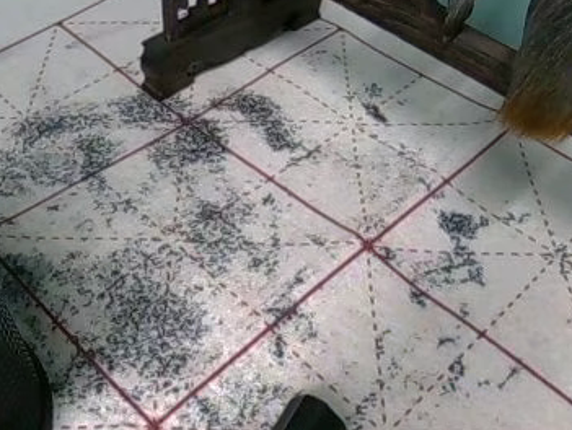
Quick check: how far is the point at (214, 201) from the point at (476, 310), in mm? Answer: 102 millimeters
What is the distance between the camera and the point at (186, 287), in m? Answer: 0.219 meters
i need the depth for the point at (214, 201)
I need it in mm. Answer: 247 millimeters
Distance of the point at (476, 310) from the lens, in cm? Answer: 22.3 centimeters
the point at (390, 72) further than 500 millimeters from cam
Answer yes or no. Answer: no
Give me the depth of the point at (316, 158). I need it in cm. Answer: 26.6 centimeters
